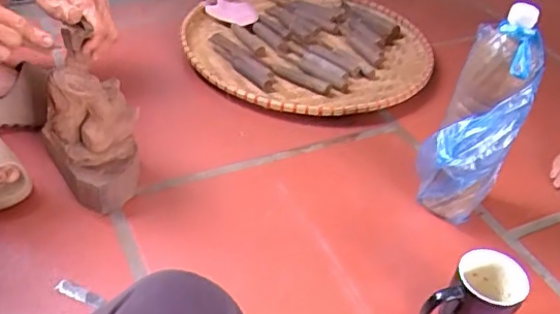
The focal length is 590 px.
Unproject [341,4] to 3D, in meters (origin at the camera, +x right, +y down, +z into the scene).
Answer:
(0.151, -0.374, 1.443)

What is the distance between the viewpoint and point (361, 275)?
2.611 feet

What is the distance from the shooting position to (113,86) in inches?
31.85

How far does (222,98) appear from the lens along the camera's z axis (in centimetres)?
107.4

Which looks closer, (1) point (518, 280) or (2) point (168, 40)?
(1) point (518, 280)

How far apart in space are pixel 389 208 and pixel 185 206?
1.015 ft

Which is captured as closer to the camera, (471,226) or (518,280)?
(518,280)

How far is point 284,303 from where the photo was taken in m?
0.757

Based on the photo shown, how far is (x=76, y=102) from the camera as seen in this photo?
0.773 m

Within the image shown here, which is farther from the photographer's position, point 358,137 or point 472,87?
point 358,137

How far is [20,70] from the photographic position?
2.889 feet

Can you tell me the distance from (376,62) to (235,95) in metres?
0.343

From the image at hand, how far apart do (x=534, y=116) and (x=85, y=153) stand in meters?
0.781

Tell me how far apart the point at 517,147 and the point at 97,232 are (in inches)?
27.81

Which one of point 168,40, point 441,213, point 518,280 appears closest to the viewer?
point 518,280

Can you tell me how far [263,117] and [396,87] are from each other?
11.80 inches

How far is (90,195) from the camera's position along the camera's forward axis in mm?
805

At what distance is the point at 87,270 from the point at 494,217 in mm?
602

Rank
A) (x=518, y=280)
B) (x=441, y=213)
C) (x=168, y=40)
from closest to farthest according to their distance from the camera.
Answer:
(x=518, y=280)
(x=441, y=213)
(x=168, y=40)

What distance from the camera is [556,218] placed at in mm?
934

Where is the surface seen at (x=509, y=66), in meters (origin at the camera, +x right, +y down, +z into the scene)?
(0.285, -0.112, 0.729)

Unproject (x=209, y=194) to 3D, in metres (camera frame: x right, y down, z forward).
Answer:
(-0.106, 0.056, 0.880)

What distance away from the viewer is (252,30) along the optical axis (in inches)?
51.00
